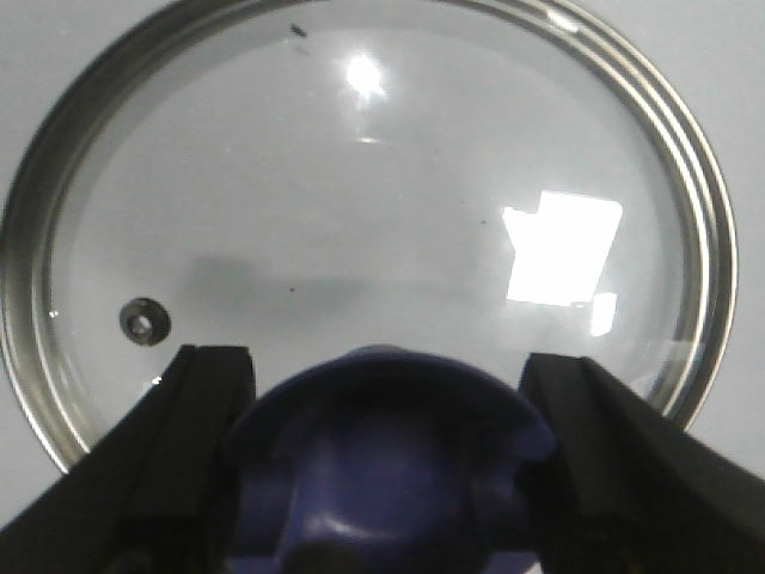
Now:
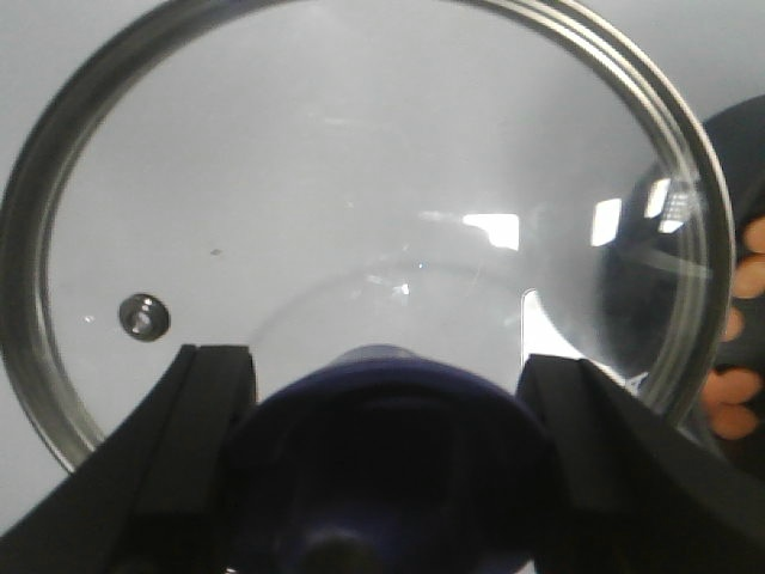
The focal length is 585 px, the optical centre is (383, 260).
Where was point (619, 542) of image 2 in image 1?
on the gripper
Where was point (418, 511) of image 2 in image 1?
moved
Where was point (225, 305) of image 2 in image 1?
[313, 143]
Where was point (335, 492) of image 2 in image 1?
moved
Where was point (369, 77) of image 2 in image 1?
out of view
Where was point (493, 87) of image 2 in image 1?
out of view
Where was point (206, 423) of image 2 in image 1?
on the gripper
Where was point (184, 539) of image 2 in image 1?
on the gripper
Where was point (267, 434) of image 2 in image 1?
on the gripper
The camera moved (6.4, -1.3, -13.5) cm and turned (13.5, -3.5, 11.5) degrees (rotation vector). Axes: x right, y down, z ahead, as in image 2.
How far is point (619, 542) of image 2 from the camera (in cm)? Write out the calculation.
In image 1: it moves with the camera, so can't triangulate
Estimated depth ≈ 8.0 cm
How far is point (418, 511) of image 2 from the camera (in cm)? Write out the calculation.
In image 1: it moved, so can't triangulate
Estimated depth ≈ 8.8 cm
